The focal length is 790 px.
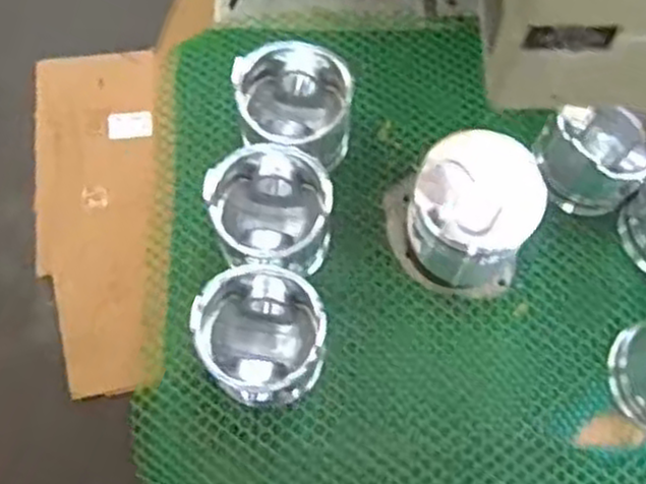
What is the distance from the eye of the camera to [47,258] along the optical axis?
147.5 centimetres

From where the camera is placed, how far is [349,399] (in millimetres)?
615

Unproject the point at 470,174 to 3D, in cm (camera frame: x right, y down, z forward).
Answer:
(10.5, -4.8, 56.0)

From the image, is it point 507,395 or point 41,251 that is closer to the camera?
point 507,395

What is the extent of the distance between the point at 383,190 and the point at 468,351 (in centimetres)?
15.5

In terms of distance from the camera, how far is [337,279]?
0.652 m

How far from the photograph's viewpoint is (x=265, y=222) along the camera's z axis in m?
0.649

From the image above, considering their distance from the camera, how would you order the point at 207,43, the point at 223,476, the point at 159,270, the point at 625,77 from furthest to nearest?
the point at 207,43 > the point at 159,270 > the point at 223,476 > the point at 625,77

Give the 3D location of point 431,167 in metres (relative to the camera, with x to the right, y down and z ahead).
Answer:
(0.078, -0.054, 0.567)

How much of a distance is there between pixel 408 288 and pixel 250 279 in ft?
0.463

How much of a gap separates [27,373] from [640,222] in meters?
1.163

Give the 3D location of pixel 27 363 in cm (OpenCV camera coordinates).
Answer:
(-53.6, 22.1, 145.2)

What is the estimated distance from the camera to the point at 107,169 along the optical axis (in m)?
1.589

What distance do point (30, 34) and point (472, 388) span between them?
171.6cm

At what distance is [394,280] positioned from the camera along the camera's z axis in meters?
0.649

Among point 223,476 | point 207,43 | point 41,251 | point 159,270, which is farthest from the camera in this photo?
point 41,251

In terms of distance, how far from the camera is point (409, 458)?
602 mm

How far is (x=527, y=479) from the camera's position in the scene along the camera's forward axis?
601 millimetres

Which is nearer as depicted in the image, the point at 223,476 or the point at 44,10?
the point at 223,476

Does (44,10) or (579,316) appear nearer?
(579,316)

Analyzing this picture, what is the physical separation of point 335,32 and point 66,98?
1.030m

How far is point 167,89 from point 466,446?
1.334 ft

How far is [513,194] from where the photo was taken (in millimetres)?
553
